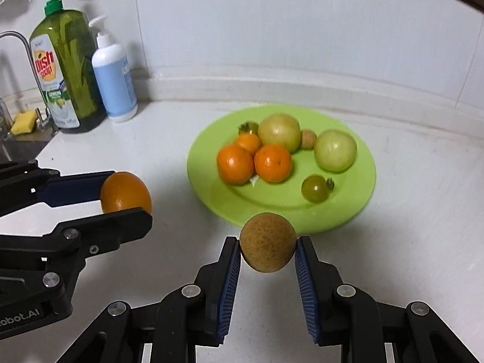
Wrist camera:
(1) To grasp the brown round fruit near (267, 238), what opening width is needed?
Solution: 2.6 centimetres.
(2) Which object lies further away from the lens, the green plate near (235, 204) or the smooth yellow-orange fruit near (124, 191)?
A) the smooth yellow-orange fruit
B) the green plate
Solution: B) the green plate
